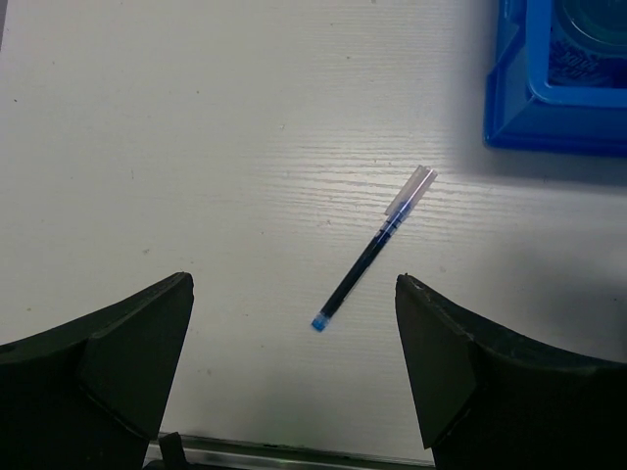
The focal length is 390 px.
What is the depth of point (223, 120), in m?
0.304
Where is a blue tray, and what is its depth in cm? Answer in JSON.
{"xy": [532, 115], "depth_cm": 22.5}
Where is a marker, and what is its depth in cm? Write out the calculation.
Position in the image: (423, 176)
Endpoints: (313, 326), (429, 168)
Span in the image = √((429 - 313)² + (326 - 168)²) = 196 px
Actual span ≈ 14.3 cm
Distance = focal length × actual span / span in the image = 390 × 14.3 / 196 = 28.5 cm
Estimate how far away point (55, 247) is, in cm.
30.9
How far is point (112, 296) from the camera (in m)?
0.299
